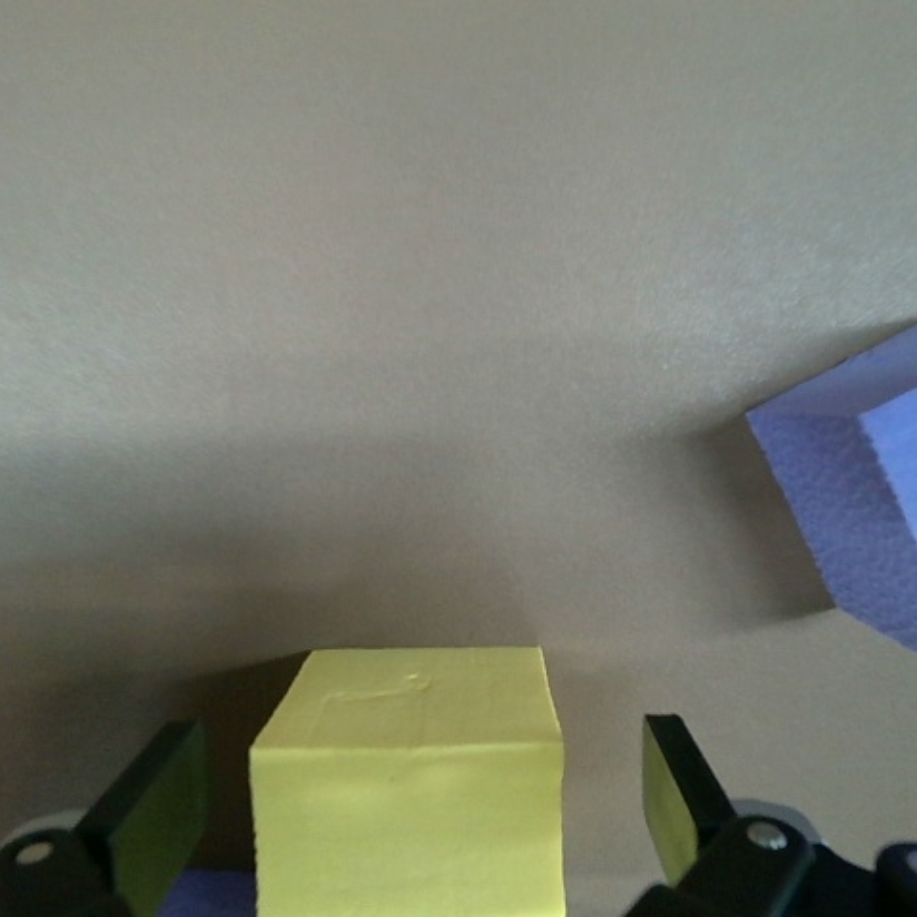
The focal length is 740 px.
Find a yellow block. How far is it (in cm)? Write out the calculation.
Position in the image: (407, 765)
Edges: (253, 785), (560, 781)
Size in the image = √((560 - 253)² + (785 - 781)²) = 307 px
Actual size ≈ 5.7 cm
Distance = focal length × actual size / size in the image = 740 × 5.7 / 307 = 13.7 cm
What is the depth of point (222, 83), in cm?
19.0
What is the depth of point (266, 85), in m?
0.190
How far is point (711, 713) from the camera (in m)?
0.201
